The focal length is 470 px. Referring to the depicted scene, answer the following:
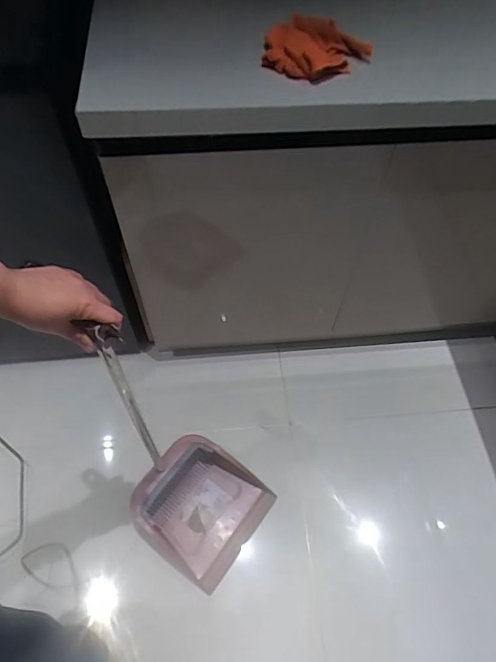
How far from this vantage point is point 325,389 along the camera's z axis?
1.286 meters

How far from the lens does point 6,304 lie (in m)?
0.443

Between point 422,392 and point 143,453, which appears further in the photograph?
point 422,392

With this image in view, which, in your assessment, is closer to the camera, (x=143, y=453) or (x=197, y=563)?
(x=197, y=563)

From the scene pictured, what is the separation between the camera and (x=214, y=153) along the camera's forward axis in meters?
0.740

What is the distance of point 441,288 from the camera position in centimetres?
123.0

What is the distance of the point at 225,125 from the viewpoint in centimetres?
67.1

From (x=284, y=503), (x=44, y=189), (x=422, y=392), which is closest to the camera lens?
(x=44, y=189)

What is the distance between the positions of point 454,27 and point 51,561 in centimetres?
127.6

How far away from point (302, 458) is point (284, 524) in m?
0.162

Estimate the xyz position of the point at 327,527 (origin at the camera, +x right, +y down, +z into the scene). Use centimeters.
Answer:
(18.9, 46.8, 111.4)

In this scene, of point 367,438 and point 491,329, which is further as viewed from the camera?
point 491,329

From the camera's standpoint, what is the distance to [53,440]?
1160mm

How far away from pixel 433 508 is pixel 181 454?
2.100ft

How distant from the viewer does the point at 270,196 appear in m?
0.940

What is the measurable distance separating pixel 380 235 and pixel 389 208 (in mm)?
101

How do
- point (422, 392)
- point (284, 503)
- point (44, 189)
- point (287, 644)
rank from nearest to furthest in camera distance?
1. point (44, 189)
2. point (287, 644)
3. point (284, 503)
4. point (422, 392)

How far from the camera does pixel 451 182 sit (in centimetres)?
92.1

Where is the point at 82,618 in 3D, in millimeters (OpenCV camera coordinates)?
(-353, 614, 1000)

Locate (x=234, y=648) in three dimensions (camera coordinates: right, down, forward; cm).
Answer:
(-2.9, 67.6, 99.7)

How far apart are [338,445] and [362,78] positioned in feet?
2.752

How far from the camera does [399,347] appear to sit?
1.387 meters

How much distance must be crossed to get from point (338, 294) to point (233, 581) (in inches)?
31.54
